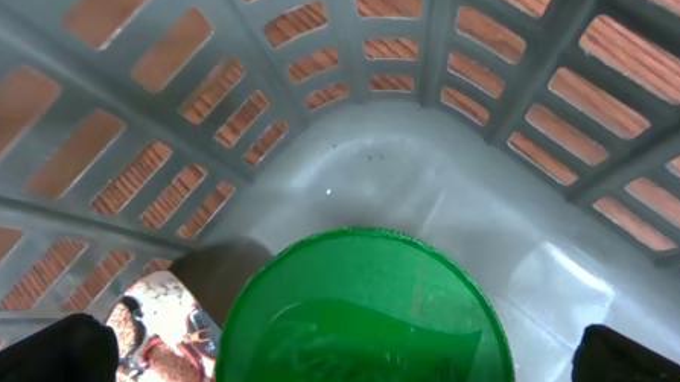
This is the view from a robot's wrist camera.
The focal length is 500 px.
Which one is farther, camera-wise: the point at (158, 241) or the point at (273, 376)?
The point at (158, 241) is further.
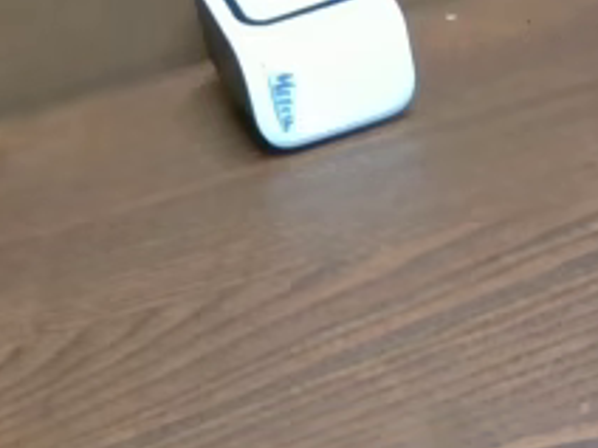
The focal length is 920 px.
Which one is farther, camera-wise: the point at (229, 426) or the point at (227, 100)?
The point at (227, 100) is further.
